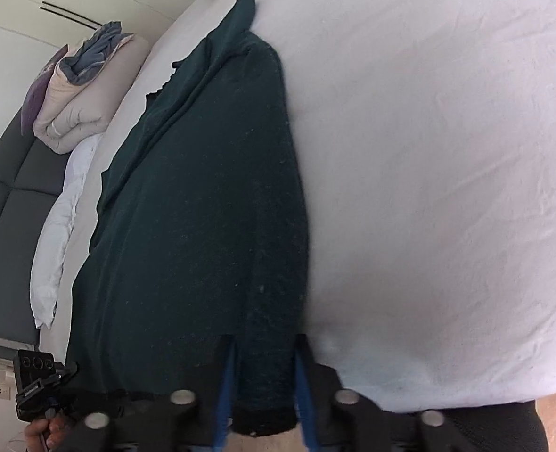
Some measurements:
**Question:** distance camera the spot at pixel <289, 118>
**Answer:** Approx. 18.5 cm

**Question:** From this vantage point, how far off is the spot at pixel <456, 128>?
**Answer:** Approx. 10.5 cm

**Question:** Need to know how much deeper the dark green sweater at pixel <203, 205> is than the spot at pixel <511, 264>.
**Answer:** Approx. 14.1 cm

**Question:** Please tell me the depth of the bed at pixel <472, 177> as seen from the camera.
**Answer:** Approx. 9.5 cm

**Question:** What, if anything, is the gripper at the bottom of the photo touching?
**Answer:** The gripper appears to be touching the edge of the dark green fabric.

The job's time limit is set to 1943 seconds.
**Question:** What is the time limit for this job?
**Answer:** The time limit is 1943 seconds.

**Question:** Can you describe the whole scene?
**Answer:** A dark green garment is spread out on a bed with a white sheet. Folded bedding and a white pillow lie near a dark grey headboard. Part of a hand holding a black device is visible at the lower left, and gripper fingers are at the bottom edge.

